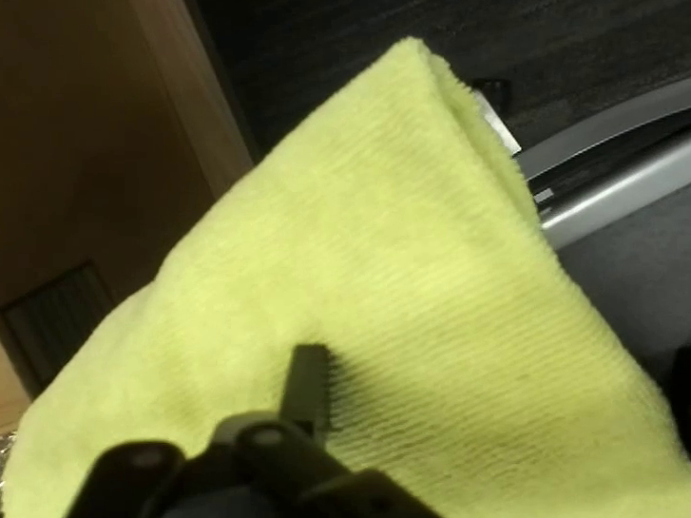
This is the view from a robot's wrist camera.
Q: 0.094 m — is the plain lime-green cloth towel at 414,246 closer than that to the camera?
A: no
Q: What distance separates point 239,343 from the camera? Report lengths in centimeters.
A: Approximately 15.6 cm.
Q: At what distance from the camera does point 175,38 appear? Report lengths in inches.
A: The depth is 19.6 in.
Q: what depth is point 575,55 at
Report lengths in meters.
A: Looks like 1.137 m.
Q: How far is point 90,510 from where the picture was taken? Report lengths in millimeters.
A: Roughly 97 mm.
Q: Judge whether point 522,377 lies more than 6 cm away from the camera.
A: yes
